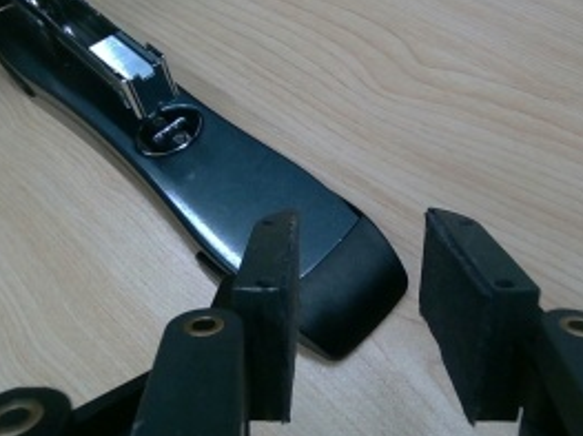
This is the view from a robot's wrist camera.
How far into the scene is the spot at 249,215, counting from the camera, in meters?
About 0.170m
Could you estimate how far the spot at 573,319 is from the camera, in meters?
About 0.067m
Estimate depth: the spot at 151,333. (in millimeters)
About 165mm
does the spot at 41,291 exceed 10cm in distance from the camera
Yes
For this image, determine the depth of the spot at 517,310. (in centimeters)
About 6.9cm
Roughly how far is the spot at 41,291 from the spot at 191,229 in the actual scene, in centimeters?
About 6.0cm
